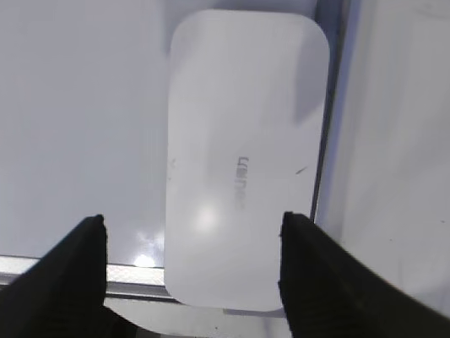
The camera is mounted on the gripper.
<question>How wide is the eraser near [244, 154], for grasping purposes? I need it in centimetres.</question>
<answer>6 centimetres</answer>
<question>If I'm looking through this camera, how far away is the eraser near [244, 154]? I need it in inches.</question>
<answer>7 inches</answer>
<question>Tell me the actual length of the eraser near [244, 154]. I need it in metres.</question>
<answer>0.13 metres</answer>
